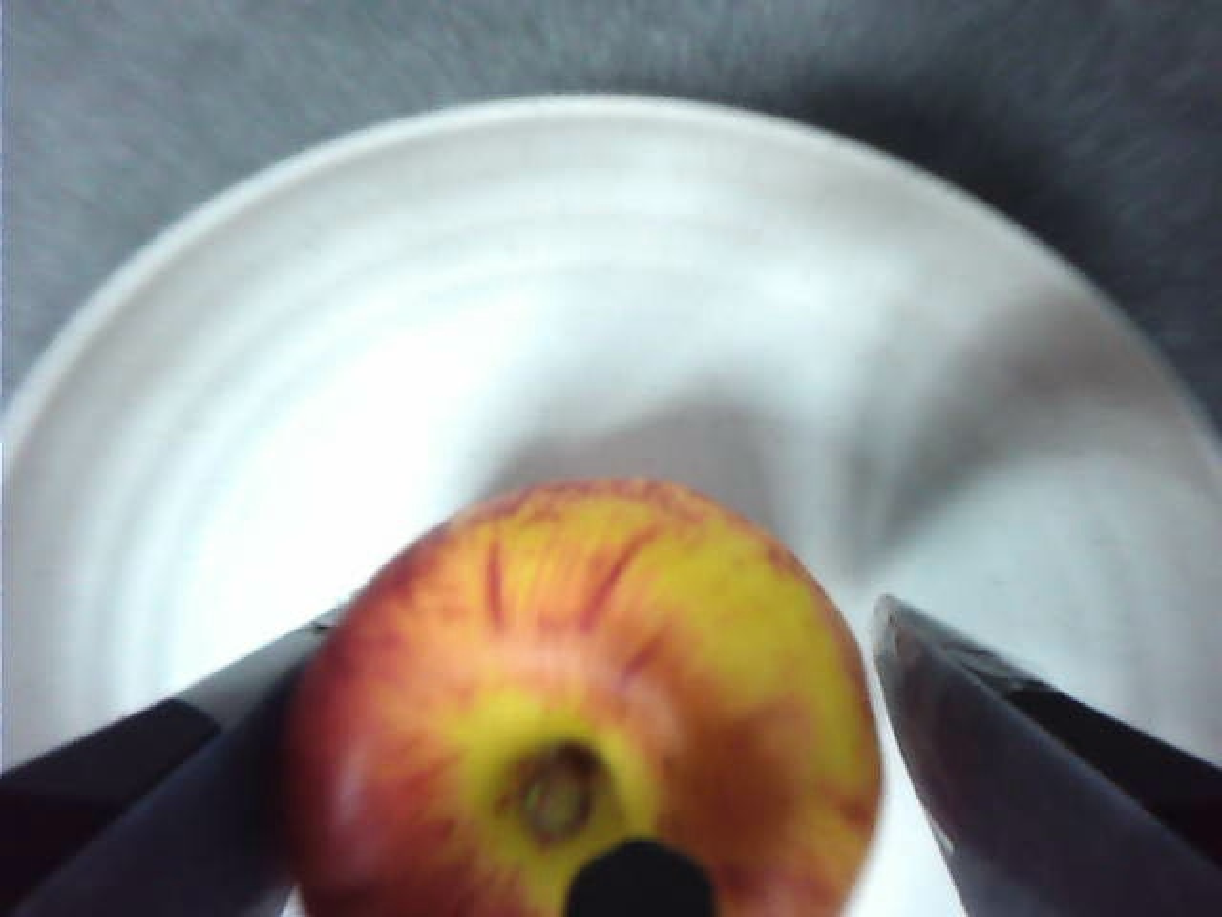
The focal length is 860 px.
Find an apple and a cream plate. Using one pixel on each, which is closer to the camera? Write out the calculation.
Apple: pixel (592, 667), depth ≈ 8.5 cm
Cream plate: pixel (455, 306), depth ≈ 13.2 cm
Depths: 8.5 < 13.2
Answer: apple
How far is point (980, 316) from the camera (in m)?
0.122
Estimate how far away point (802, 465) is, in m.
0.139
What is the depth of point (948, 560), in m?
0.136
